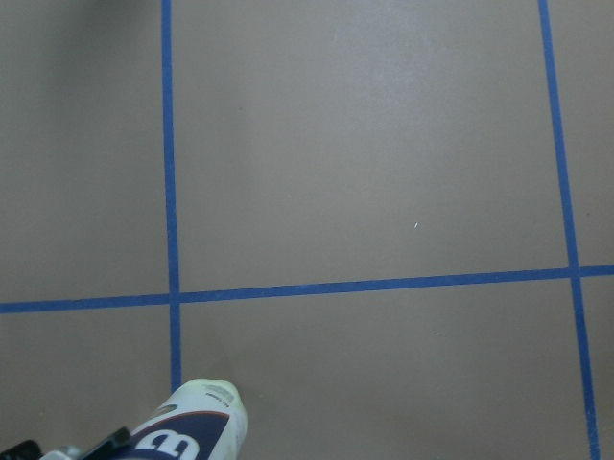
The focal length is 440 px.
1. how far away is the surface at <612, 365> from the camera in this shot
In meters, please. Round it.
about 0.43 m
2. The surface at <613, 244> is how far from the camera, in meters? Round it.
about 0.44 m
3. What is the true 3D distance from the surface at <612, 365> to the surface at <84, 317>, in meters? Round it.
about 0.51 m
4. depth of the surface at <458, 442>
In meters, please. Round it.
about 0.42 m
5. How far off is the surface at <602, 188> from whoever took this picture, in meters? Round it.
about 0.45 m
